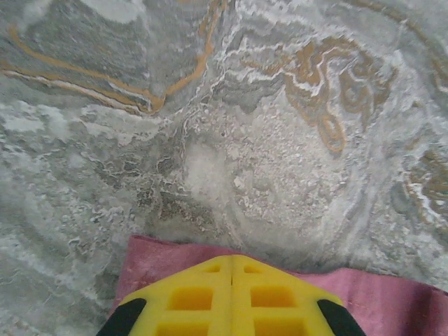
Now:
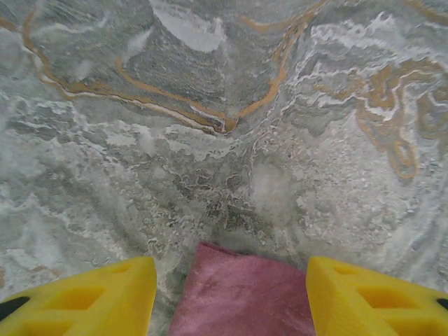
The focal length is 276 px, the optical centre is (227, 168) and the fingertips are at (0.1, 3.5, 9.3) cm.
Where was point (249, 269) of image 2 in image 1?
[189, 259]
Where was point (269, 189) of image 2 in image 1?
[204, 171]
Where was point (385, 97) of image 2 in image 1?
[311, 73]
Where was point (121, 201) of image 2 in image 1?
[30, 198]
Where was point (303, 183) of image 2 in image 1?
[239, 162]
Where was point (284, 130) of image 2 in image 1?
[215, 107]
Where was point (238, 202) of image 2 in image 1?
[172, 188]
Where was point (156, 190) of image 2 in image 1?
[74, 181]
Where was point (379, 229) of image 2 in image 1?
[316, 203]
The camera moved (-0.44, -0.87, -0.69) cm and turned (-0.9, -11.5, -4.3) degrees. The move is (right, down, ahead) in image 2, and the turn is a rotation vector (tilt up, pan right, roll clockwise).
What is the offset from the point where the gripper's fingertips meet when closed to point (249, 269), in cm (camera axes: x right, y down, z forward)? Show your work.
Match in image 1: (189, 259)
Lens distortion: small
With the camera's turn undone = (189, 259) rotated by (0.9, 11.5, 4.3) degrees = (238, 252)
Parallax in y = 252 - 269 = -17 px
Pixels from centre = 252 - 168 = 84 px
Depth = (focal length × move down - pixels from centre × move ahead) / parallax = (276 × (-0.87) - 84 × (-0.69)) / (-17) = (-240.12 - (-57.96)) / (-17) = -182.16 / (-17) = 10.7 cm
Right of the camera = (x - centre x) × depth / focal length = (249 - 227) × 10.7 / 276 = 0.9 cm
Down from the camera = (y - centre y) × depth / focal length = (269 - 168) × 10.7 / 276 = 3.9 cm
Offset = (right, down, depth) - fingertips = (0.9, 3.9, 10.7) - (0.1, 3.5, 9.3) = (0.8, 0.4, 1.4) cm
If I closed now, would that point be between the fingertips? maybe
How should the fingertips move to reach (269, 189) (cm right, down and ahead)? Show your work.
Match in image 1: (204, 171)
Lens distortion: small
With the camera's turn undone = (204, 171) rotated by (0.9, 11.5, 4.3) degrees = (260, 167)
Parallax in y = 167 - 189 = -22 px
Pixels from centre = 167 - 168 = -1 px
Depth = (focal length × move down - pixels from centre × move ahead) / parallax = (276 × (-0.87) - (-1) × (-0.69)) / (-22) = (-240.12 - 0.69) / (-22) = -240.81 / (-22) = 10.9 cm
Right of the camera = (x - centre x) × depth / focal length = (269 - 227) × 10.9 / 276 = 1.7 cm
Down from the camera = (y - centre y) × depth / focal length = (189 - 168) × 10.9 / 276 = 0.8 cm
Offset = (right, down, depth) - fingertips = (1.7, 0.8, 10.9) - (0.1, 3.5, 9.3) = (1.6, -2.7, 1.6) cm
If I closed now, would that point be between the fingertips? no
